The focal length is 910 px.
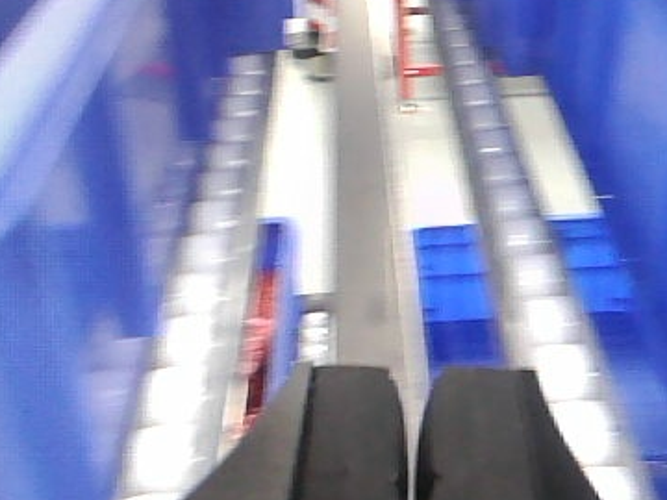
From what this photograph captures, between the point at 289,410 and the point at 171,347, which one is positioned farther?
the point at 171,347

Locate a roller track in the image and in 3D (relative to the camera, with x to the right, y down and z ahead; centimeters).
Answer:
(191, 326), at (-6.6, 3.6, 43.2)

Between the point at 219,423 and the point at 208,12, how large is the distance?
298 mm

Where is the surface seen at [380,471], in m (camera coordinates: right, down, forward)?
(0.005, 0.023, 0.094)

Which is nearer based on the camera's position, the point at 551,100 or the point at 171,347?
the point at 171,347

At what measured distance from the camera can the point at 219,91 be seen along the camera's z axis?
1.992 ft

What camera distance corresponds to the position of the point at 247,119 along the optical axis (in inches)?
23.76

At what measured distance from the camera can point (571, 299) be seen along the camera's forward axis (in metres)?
0.433

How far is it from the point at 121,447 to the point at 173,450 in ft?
0.065

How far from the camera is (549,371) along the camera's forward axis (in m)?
0.393

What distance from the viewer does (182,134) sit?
506mm

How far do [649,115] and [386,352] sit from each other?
156 mm

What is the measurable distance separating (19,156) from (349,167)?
0.307 meters

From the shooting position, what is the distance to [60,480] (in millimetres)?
280

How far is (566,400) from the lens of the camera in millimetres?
371

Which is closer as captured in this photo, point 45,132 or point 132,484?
point 45,132

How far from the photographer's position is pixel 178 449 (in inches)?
14.25

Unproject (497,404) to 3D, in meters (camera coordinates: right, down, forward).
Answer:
(0.019, 0.018, 0.106)
